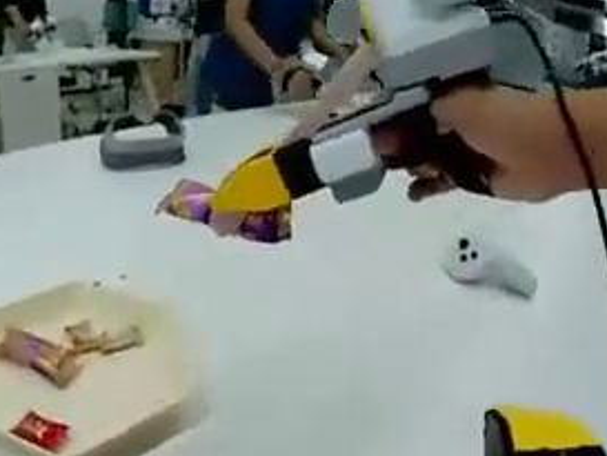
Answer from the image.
1. From the camera's point of view, which is nearer: the surface at (390, 423) or the surface at (434, 361)?
It looks like the surface at (390, 423) is nearer.
2. Tell me the distance from the camera to the surface at (261, 72). A rough figure will do.
Depth: 59 inches.
3. What's the distance to the surface at (505, 345) from the camera position? A rough figure will do.
Depth: 19 inches.
4. I'm trying to figure out how much farther back the surface at (227, 116) is than the surface at (441, 276). Any idea? A rough figure will do.
Around 27 inches deeper.
